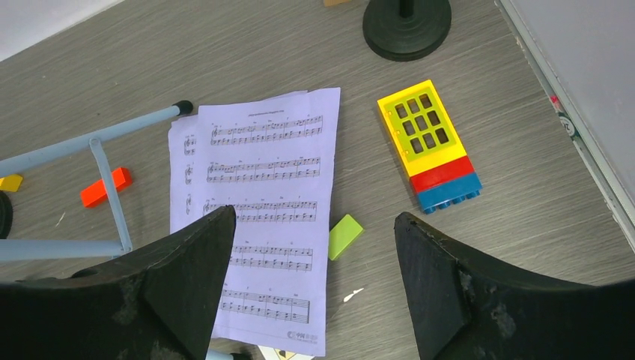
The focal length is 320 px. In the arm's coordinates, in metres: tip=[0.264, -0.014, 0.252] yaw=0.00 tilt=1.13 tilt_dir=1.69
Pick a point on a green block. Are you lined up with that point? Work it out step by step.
Green block: pixel (347, 230)
Where the gripper would land if lowered vertically: (366, 241)
Gap right in the image ≈ -0.019 m
Gap up in the image ≈ 0.012 m
Image right, in the arm's axes = (cos(yaw), sin(yaw)) = (cos(0.00), sin(0.00)) = (1.000, 0.000)
Image up, in the arm's axes = (-sin(yaw), cos(yaw)) = (0.000, 1.000)
Move = gap right × image right + gap up × image up = -0.019 × (1.000, 0.000) + 0.012 × (0.000, 1.000) = (-0.019, 0.012) m
Goal = tip + move = (0.264, -0.014) + (-0.019, 0.012) = (0.245, -0.002) m
Length of the move = √((-0.019)² + 0.012²) = 0.022 m
Lined up (within 0.02 m)? 0.022 ≥ 0.02, so no
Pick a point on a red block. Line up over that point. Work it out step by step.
Red block: pixel (455, 169)
Where the gripper would land if lowered vertically: (366, 241)
Gap right in the image ≈ 0.099 m
Gap up in the image ≈ 0.073 m
Image right, in the arm's axes = (cos(yaw), sin(yaw)) = (cos(0.00), sin(0.00)) = (1.000, 0.000)
Image up, in the arm's axes = (-sin(yaw), cos(yaw)) = (0.000, 1.000)
Move = gap right × image right + gap up × image up = 0.099 × (1.000, 0.000) + 0.073 × (0.000, 1.000) = (0.099, 0.073) m
Goal = tip + move = (0.264, -0.014) + (0.099, 0.073) = (0.363, 0.059) m
Length of the move = √(0.099² + 0.073²) = 0.123 m
Lined up to begin with (within 0.02 m)? 0.123 ≥ 0.02, so no
